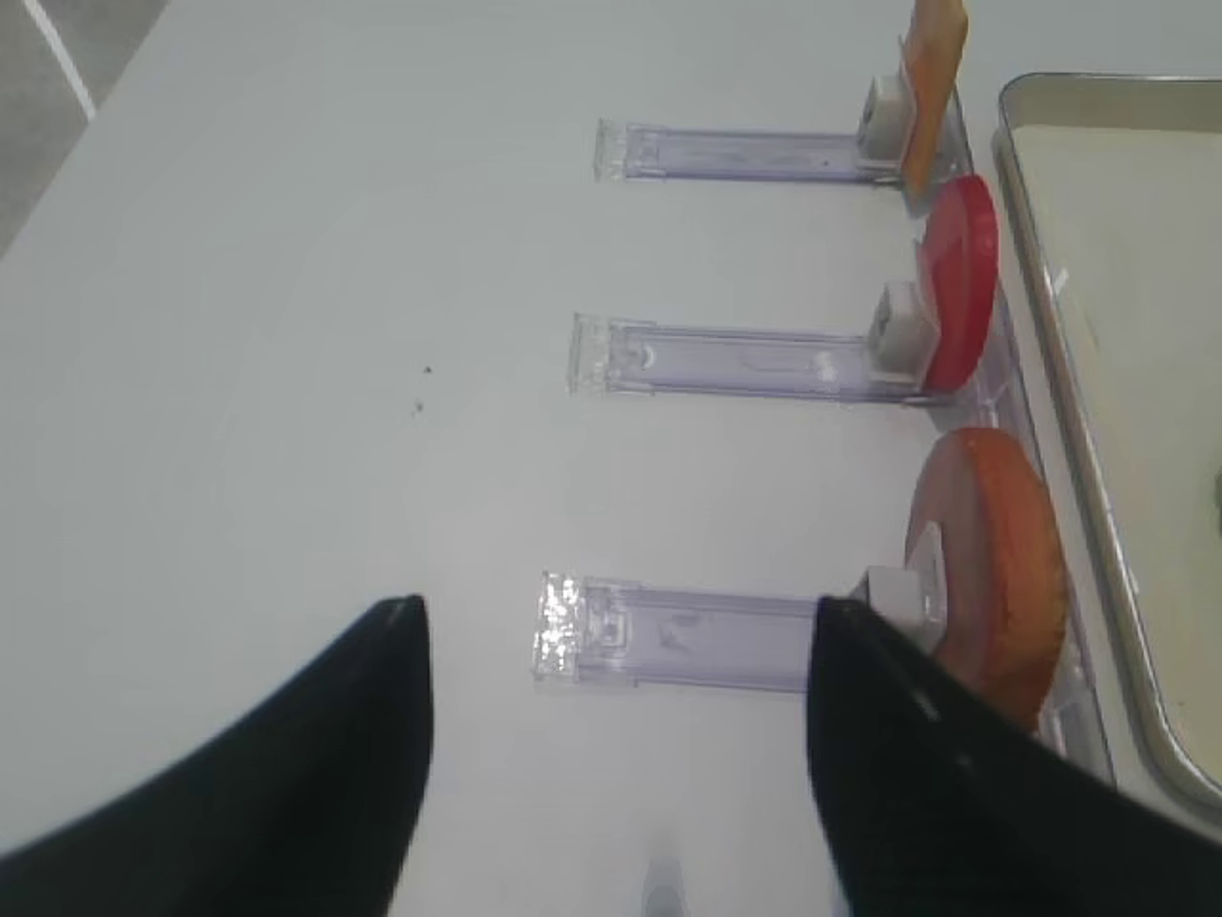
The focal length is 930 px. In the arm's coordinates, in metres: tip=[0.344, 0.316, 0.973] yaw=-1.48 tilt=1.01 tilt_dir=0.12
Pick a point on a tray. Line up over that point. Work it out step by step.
Tray: at (1110, 161)
Spot straight below the gripper: (643, 893)
Offset right in the image ≈ 0.219 m
Offset up in the image ≈ 0.296 m
Image right, in the arm's axes = (cos(yaw), sin(yaw)) = (cos(-1.48), sin(-1.48)) = (0.091, -0.996)
Image up, in the arm's axes = (-sin(yaw), cos(yaw)) = (0.996, 0.091)
Move = offset right × image right + offset up × image up = 0.219 × (0.091, -0.996) + 0.296 × (0.996, 0.091) = (0.315, -0.191) m
Target = tip + move = (0.344, 0.316) + (0.315, -0.191) = (0.659, 0.125) m
Length of the move = √(0.315² + (-0.191)²) = 0.368 m
Lined up to begin with (within 0.02 m)? 0.368 ≥ 0.02, so no
